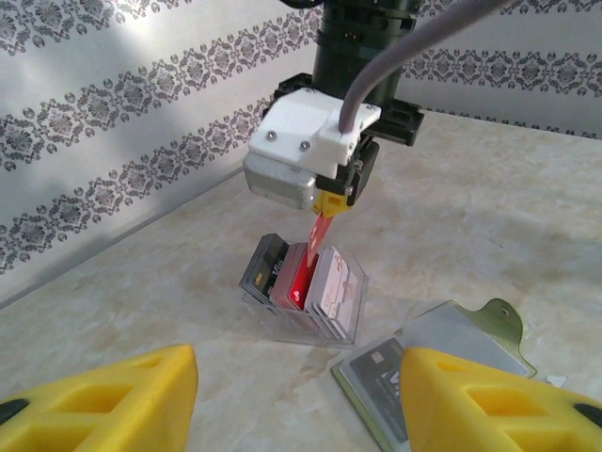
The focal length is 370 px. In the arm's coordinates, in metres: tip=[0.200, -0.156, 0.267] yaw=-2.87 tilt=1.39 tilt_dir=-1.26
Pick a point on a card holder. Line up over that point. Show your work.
Card holder: pixel (451, 339)
Where the gripper would land: below the image
Offset right in the image ≈ 0.112 m
Offset up in the image ≈ 0.174 m
Image right, in the arm's axes = (cos(yaw), sin(yaw)) = (cos(-2.87), sin(-2.87)) = (-0.963, -0.268)
Image up, in the arm's axes = (-sin(yaw), cos(yaw)) = (0.268, -0.963)
Move = offset right × image right + offset up × image up = 0.112 × (-0.963, -0.268) + 0.174 × (0.268, -0.963) = (-0.061, -0.198) m
Goal = tip + move = (0.200, -0.156) + (-0.061, -0.198) = (0.139, -0.354) m
Distance to move = √((-0.061)² + (-0.198)²) = 0.207 m
Lined up already (within 0.02 m)? 0.207 ≥ 0.02, so no
